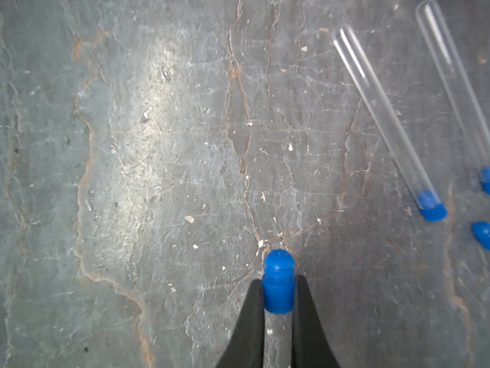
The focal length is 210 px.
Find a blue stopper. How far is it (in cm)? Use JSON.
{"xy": [279, 283], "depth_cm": 9.2}
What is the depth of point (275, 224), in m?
0.16
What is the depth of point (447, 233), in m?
0.18
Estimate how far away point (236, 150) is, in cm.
15.3
